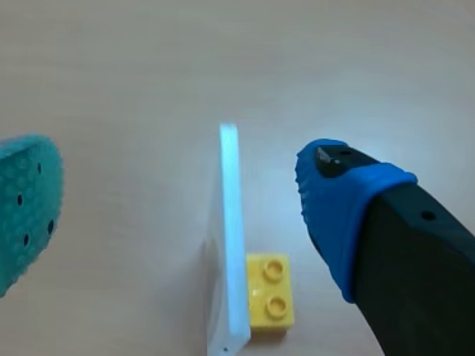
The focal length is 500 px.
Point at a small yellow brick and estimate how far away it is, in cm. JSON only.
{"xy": [267, 280], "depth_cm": 23.3}
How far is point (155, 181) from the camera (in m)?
0.27
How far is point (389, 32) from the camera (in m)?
0.32
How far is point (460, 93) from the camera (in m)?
0.29
